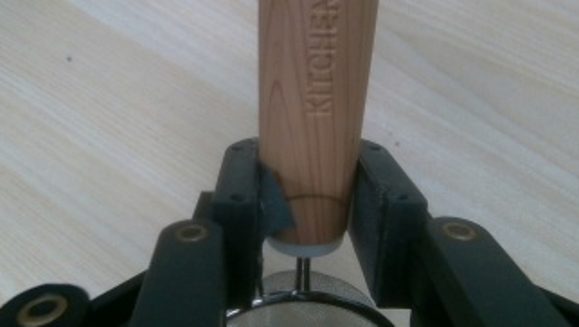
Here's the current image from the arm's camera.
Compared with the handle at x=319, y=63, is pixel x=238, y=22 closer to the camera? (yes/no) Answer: No
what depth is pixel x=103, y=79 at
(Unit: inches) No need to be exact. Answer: Approximately 7 in
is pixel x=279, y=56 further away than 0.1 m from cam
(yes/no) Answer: No
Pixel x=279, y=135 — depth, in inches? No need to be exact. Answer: Approximately 3 in
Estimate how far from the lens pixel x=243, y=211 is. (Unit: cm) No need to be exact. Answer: Approximately 7 cm
